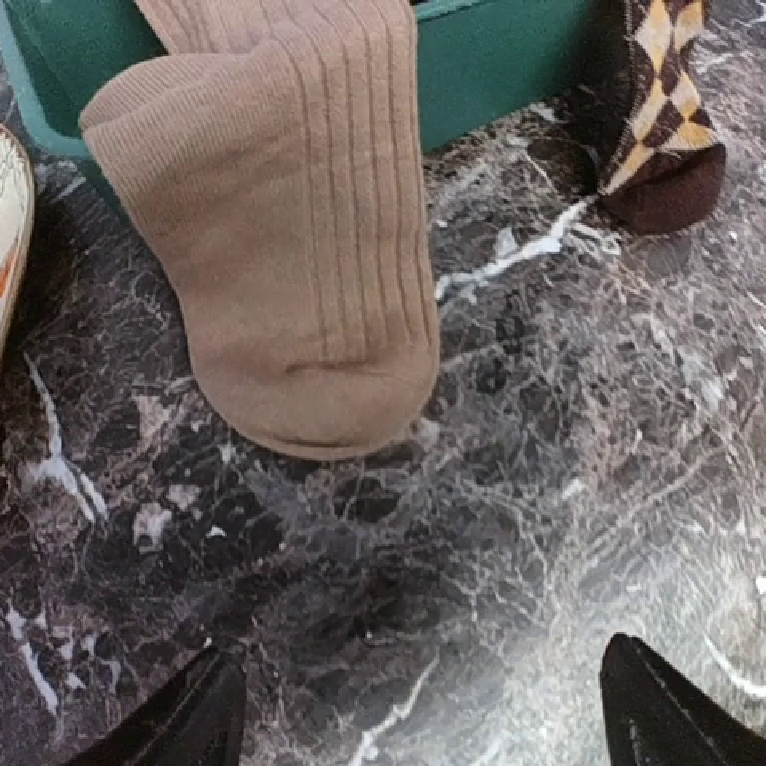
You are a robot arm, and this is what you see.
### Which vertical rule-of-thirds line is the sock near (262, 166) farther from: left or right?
right

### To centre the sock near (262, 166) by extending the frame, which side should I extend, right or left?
left

